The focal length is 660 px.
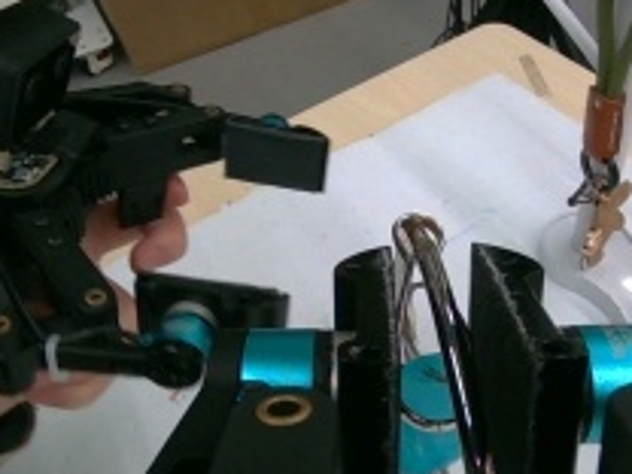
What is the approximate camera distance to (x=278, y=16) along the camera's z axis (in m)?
1.96

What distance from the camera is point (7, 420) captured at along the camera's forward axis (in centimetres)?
26.8

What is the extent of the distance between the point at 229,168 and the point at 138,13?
1666 millimetres

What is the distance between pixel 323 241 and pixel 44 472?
0.743 feet

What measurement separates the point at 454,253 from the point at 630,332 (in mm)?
367

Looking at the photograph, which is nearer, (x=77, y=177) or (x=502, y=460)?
(x=502, y=460)

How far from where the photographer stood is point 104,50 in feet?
6.20

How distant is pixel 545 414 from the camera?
75 mm

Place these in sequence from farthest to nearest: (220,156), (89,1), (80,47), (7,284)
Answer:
(89,1) → (80,47) → (220,156) → (7,284)

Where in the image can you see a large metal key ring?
(448,314)

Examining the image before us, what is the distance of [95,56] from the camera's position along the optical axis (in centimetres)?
187.7

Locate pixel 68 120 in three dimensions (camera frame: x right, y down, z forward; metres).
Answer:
(-0.083, -0.039, 0.232)

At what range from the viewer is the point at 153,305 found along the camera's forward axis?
0.18 metres

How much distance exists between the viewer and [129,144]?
0.24m

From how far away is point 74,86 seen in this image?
6.197 ft

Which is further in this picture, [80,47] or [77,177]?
[80,47]

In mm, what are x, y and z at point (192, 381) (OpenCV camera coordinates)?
(-31, 36, 166)

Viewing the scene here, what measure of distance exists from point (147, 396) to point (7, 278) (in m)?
0.25
